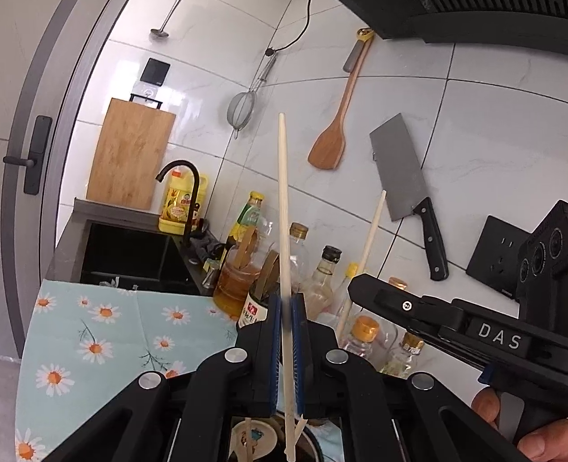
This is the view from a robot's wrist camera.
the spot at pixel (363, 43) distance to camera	51.1 cm
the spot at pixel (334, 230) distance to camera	54.1 cm
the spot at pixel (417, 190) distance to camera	39.5 cm
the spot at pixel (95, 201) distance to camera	80.9 cm
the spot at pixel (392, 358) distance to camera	33.7 cm
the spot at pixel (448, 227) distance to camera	35.9 cm
